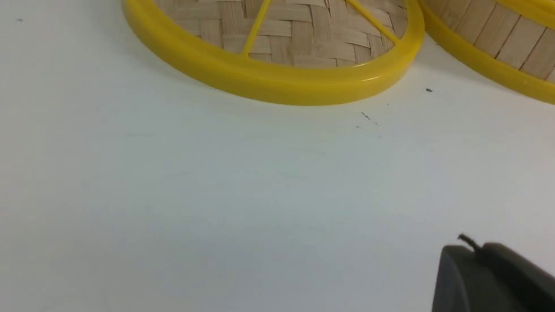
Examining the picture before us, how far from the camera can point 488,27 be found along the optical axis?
364 mm

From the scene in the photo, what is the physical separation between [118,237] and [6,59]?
138mm

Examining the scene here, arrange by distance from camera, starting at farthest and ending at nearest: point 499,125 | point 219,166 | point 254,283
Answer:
point 499,125
point 219,166
point 254,283

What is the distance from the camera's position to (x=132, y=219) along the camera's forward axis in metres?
0.234

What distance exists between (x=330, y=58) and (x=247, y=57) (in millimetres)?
53

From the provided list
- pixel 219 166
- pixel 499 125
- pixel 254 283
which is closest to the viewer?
pixel 254 283

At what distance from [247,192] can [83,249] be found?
81mm

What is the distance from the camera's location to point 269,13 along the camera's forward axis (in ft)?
1.076

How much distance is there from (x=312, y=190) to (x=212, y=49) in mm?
107

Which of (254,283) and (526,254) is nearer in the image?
(254,283)

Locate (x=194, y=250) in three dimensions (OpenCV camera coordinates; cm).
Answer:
(-3.7, 4.2, 22.9)

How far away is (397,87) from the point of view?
34.8 cm

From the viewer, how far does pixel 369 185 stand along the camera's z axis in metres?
0.279

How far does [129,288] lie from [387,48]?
0.746 feet

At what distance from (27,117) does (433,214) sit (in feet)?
0.718

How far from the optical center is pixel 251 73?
0.302m

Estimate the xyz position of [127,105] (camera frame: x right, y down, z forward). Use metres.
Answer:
(-0.083, -0.028, 0.284)

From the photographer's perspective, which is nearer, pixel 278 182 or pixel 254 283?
pixel 254 283

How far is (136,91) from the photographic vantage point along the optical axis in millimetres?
293

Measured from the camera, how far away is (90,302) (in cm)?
20.4

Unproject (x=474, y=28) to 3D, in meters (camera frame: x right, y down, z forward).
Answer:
(0.142, -0.092, 0.371)

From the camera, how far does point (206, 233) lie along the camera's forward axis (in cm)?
23.7
